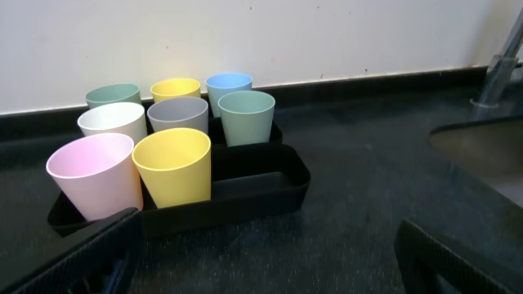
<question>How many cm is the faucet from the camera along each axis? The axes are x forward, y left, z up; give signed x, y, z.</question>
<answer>(47.4, -44.7, 15.4)</answer>
